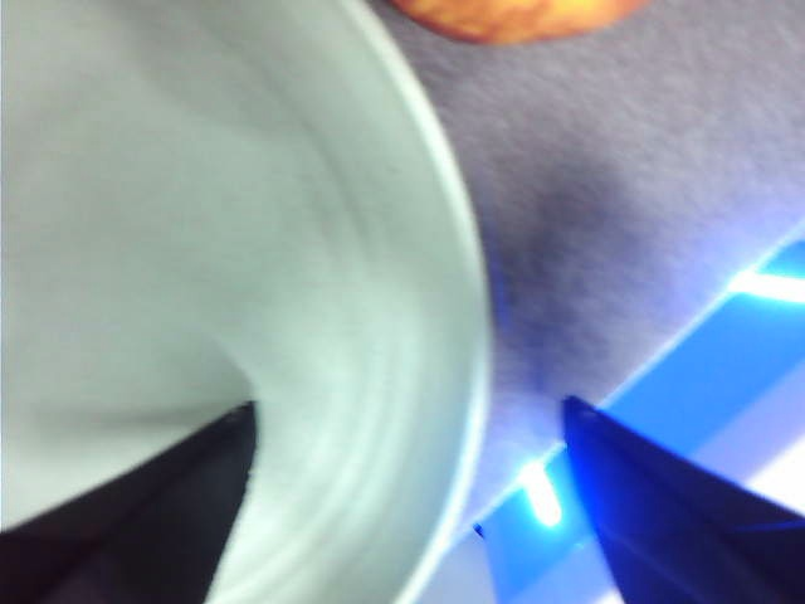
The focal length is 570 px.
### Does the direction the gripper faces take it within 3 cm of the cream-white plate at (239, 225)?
no

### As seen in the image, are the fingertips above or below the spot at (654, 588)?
above

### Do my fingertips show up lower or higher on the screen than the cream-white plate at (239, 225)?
lower

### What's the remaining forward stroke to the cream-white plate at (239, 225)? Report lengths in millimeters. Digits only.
11

